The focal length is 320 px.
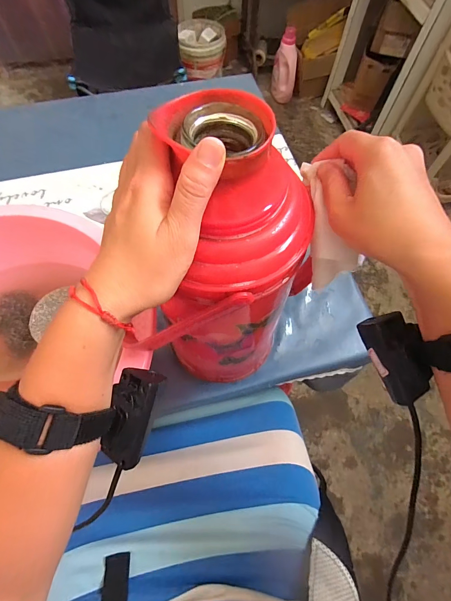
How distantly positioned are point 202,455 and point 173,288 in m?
0.40

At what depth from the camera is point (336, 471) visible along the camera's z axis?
3.083 feet

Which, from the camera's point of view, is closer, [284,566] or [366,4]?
[284,566]

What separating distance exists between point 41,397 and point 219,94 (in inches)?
8.60

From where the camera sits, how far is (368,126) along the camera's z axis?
4.693ft

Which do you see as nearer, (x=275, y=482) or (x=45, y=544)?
(x=45, y=544)

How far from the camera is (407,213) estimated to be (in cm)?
20.5

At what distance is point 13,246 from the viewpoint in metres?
0.49

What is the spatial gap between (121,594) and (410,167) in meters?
0.53

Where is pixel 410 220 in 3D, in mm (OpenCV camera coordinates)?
(120, -52, 204)

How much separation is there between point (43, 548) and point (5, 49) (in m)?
2.23

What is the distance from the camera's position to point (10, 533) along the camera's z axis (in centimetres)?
17.3

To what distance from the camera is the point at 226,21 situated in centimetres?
166.5

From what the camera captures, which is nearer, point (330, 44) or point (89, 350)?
point (89, 350)

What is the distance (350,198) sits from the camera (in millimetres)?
226

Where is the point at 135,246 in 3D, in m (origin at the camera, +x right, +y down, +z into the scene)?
(-0.053, -0.032, 0.187)

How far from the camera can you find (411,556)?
2.815 feet

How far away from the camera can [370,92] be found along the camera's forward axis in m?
1.35

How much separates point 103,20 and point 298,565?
5.797 feet

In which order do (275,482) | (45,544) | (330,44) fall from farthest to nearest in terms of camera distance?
(330,44)
(275,482)
(45,544)

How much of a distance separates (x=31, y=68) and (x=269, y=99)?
127.6cm

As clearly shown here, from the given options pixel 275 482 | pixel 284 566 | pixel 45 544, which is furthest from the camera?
pixel 275 482

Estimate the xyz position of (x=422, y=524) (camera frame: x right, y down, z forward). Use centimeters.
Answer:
(54.0, 61.7, 86.7)
